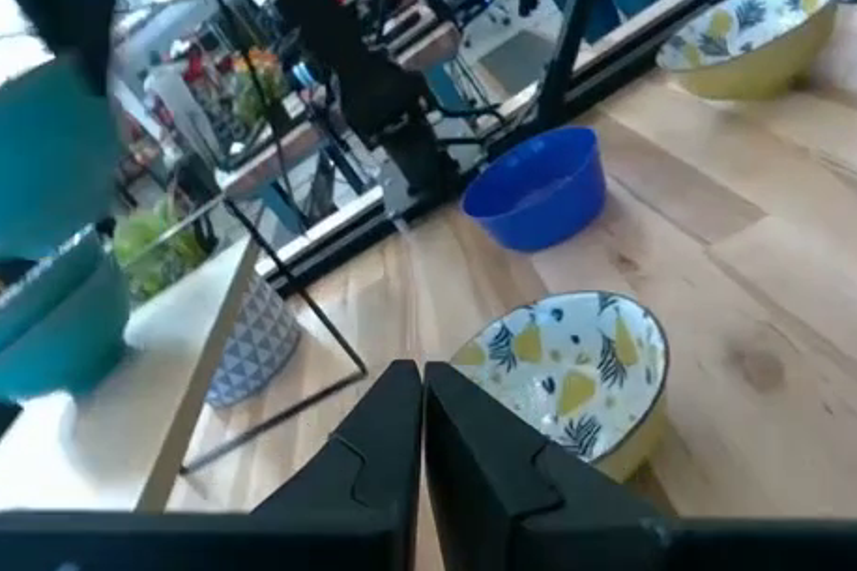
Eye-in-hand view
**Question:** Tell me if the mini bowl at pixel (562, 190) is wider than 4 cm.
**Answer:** Yes.

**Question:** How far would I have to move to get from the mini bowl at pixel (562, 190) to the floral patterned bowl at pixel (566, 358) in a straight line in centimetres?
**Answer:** The segment joining the mini bowl at pixel (562, 190) and the floral patterned bowl at pixel (566, 358) has a length of 15.8 cm.

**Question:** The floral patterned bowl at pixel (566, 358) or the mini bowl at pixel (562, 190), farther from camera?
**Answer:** Of the floral patterned bowl at pixel (566, 358) and the mini bowl at pixel (562, 190), the camera is farther from the mini bowl.

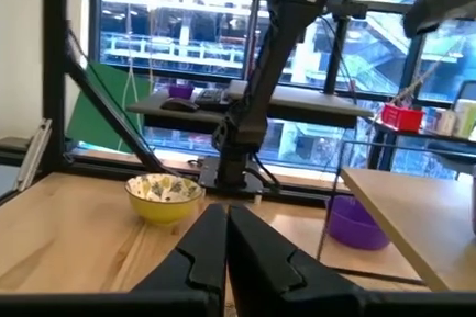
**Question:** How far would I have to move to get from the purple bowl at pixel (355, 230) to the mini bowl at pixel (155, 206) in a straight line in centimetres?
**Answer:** The segment joining the purple bowl at pixel (355, 230) and the mini bowl at pixel (155, 206) has a length of 31.0 cm.

